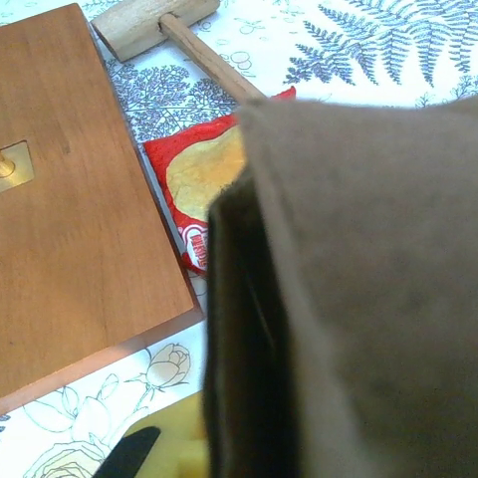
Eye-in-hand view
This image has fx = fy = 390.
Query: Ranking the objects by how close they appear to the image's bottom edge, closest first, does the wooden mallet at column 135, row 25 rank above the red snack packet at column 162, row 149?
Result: no
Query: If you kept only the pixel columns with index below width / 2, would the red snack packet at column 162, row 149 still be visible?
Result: yes
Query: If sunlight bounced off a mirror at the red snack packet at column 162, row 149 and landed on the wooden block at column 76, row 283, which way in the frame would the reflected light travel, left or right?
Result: left
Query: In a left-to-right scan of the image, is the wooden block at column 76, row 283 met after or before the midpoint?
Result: before
